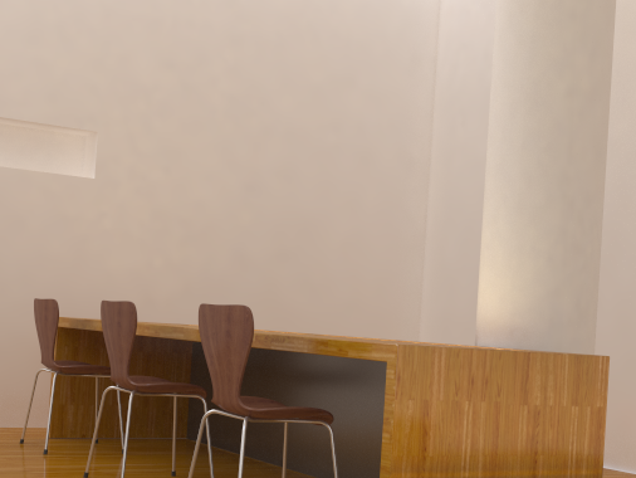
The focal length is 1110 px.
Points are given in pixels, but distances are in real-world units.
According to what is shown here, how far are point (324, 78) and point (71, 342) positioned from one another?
2411 millimetres

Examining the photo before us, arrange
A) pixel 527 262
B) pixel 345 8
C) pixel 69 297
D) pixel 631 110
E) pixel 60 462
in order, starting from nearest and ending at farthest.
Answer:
pixel 527 262
pixel 60 462
pixel 631 110
pixel 69 297
pixel 345 8

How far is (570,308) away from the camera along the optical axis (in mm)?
3754

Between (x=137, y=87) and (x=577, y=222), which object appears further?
(x=137, y=87)

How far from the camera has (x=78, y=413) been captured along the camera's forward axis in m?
5.69

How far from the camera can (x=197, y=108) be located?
6.63m

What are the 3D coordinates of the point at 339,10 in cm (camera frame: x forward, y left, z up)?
(712, -14, 142)

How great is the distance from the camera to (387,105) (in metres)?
7.26

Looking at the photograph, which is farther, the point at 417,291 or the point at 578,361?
the point at 417,291

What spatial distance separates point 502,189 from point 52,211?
312 cm

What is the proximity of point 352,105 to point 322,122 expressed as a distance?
10.0 inches

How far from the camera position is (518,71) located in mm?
3863

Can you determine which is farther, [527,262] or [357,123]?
[357,123]

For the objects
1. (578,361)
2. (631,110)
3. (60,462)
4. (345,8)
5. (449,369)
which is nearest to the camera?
(449,369)

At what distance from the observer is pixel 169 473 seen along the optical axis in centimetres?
459

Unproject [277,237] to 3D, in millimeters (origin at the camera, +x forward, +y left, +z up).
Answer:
(6840, 246, 9)

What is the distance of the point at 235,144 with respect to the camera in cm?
673

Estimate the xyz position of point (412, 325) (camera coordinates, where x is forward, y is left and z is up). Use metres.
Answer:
(7.29, -0.62, -0.57)

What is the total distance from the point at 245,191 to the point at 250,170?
5.3 inches

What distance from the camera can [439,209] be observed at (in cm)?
726

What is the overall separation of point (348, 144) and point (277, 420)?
3.87 metres

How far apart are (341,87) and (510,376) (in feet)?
13.9

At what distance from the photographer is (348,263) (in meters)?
7.08
